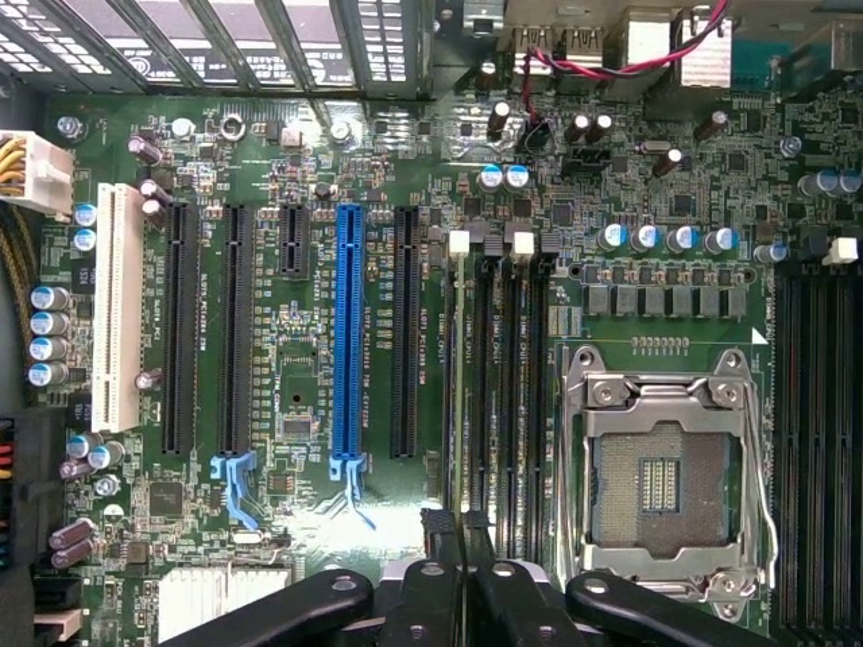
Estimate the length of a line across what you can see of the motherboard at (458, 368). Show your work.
True size ≈ 27.2 cm
Endpoints: (42, 372), (774, 365)
Apparent size = √((774 - 42)² + (372 - 365)²) = 732 px
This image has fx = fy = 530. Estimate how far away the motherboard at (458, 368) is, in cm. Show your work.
Distance = focal length × true size / apparent size = 530 × 27.2 / 732 = 19.7 cm
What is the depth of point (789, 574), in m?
0.200
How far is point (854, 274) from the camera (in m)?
0.197
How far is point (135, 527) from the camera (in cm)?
19.6
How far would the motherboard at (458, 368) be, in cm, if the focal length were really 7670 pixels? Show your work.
Distance = focal length × true size / apparent size = 7670 × 27.2 / 732 = 285.0 cm
